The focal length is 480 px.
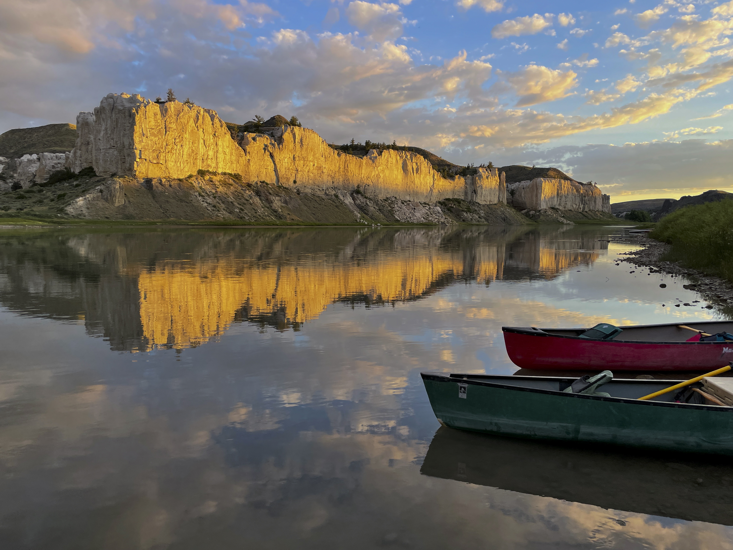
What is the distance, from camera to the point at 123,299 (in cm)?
1781

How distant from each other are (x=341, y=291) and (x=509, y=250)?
109 feet

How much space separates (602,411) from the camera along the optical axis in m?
6.71

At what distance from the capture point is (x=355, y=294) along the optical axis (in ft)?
67.3

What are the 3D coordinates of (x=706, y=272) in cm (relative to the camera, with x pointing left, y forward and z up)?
(-1954, 2733, 12)

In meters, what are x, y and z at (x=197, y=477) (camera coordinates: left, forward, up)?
(2.17, 6.09, -2.59)

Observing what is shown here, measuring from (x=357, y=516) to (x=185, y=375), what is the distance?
5.76m

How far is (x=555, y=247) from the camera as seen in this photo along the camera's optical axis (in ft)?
184

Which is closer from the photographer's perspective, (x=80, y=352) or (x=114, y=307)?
(x=80, y=352)

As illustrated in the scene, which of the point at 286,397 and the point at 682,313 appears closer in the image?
the point at 286,397

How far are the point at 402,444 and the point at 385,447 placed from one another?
0.94ft

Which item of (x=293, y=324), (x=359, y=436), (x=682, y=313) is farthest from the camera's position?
(x=682, y=313)

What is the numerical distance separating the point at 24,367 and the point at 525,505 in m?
10.5

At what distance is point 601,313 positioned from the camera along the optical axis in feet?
56.5

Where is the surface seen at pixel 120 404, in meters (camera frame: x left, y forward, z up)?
(4.33, 8.37, -2.27)

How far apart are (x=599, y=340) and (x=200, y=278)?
18.8 meters

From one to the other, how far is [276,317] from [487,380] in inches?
376

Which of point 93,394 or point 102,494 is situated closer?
point 102,494

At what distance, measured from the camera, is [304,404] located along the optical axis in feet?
27.7

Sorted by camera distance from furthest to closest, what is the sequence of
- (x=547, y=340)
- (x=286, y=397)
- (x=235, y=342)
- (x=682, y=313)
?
(x=682, y=313), (x=235, y=342), (x=547, y=340), (x=286, y=397)

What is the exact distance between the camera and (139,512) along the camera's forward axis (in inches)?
212

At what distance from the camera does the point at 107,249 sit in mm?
37969

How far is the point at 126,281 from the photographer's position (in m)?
21.9
